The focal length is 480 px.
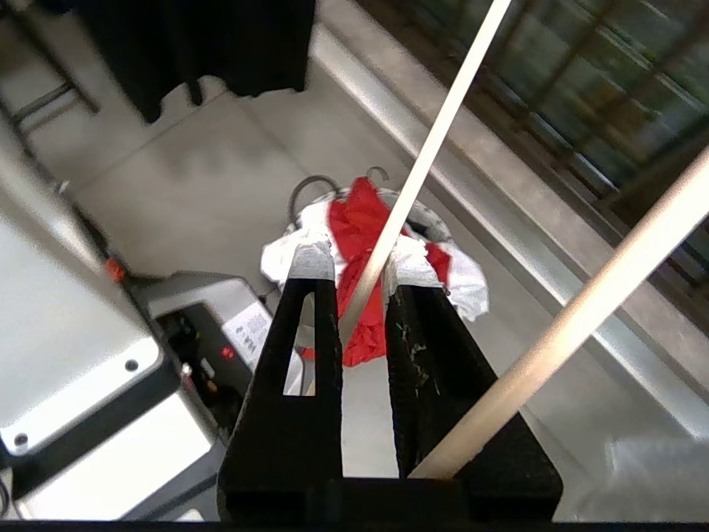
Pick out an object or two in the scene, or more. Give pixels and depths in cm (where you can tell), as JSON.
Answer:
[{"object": "white cloth", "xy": [464, 284], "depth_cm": 96.8}, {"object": "basket", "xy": [425, 218], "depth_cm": 104.4}, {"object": "garment", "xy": [360, 222], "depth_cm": 99.0}, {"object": "hanger", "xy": [428, 154]}]

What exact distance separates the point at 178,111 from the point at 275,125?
308 millimetres

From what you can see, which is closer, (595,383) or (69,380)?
(69,380)

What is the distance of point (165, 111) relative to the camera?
144.1 cm

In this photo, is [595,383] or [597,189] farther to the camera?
[595,383]

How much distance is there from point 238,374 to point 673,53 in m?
0.96

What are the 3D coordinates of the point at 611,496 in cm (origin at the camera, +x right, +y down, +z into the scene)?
(40.1, 36.2, 78.0)

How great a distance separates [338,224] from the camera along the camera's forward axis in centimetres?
100.1

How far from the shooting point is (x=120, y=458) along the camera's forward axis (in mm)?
350

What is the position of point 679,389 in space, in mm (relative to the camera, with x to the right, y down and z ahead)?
(737, 281, 1142)

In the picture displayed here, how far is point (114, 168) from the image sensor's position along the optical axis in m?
1.39

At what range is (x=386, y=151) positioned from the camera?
4.651 feet

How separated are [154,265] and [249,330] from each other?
1.484 ft

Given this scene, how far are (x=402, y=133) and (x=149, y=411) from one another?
3.748ft

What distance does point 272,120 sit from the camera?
144.1 cm

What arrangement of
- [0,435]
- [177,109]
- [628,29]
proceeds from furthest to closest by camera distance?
[177,109] → [628,29] → [0,435]

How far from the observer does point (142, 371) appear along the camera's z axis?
370mm

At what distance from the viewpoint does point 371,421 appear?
4.005ft
